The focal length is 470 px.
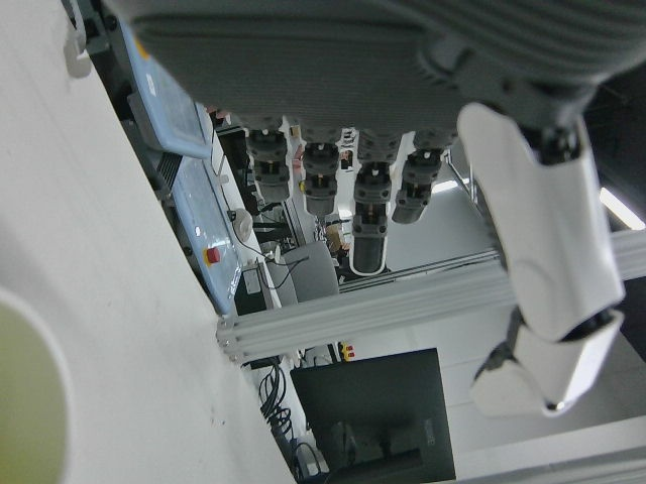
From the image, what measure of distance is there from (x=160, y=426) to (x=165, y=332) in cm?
9.6

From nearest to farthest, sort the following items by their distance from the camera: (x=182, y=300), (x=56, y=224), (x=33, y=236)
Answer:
(x=33, y=236), (x=56, y=224), (x=182, y=300)

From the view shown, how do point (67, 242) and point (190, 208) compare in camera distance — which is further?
point (190, 208)

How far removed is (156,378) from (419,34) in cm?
45.7

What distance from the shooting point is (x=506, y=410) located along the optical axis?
5.61 inches

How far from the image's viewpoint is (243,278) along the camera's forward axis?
1053mm

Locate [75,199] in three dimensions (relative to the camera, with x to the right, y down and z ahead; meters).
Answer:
(-0.209, -0.034, 0.391)

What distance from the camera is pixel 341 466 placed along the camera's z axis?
45.79 inches

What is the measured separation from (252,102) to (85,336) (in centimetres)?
33.6

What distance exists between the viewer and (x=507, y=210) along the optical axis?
90 mm

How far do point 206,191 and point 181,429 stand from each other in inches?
21.03

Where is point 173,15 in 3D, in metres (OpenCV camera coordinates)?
(-0.026, -0.039, 0.081)

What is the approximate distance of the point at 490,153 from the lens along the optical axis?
0.085 meters

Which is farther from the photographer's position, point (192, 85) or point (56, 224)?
point (56, 224)

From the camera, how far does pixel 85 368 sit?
357mm

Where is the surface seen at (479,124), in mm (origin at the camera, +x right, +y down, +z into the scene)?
(28, -21, 83)

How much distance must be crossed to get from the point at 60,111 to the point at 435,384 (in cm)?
89.1

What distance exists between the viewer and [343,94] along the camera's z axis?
0.092 metres

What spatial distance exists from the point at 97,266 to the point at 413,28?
1.286 ft

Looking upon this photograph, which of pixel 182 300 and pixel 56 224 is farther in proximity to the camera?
pixel 182 300

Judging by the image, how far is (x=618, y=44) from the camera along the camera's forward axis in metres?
0.065

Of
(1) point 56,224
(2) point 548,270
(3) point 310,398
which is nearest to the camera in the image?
(2) point 548,270

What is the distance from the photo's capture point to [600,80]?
7.2cm
